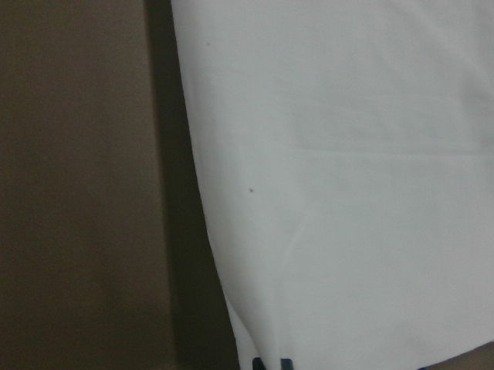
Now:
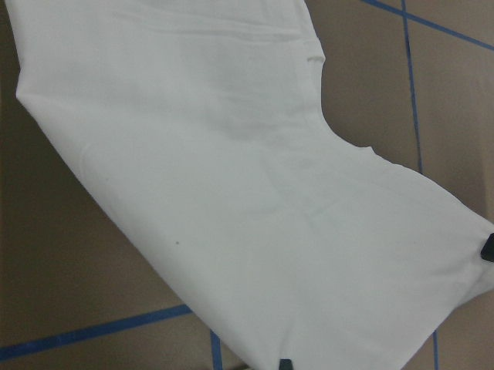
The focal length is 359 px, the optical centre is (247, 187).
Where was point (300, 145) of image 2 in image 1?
out of view
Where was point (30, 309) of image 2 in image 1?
out of view
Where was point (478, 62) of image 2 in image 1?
out of view
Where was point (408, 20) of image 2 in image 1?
out of view
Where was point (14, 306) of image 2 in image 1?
out of view
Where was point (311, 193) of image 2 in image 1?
out of view
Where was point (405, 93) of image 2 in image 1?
out of view
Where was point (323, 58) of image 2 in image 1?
out of view
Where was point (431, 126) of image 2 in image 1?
out of view
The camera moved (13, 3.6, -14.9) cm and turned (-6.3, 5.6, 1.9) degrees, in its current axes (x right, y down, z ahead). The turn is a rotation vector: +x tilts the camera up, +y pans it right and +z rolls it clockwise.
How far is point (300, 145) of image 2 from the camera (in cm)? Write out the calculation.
In image 1: out of view, so can't triangulate
Estimated depth ≈ 43.5 cm
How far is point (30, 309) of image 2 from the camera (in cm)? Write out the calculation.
In image 1: out of view, so can't triangulate
Estimated depth ≈ 29.6 cm
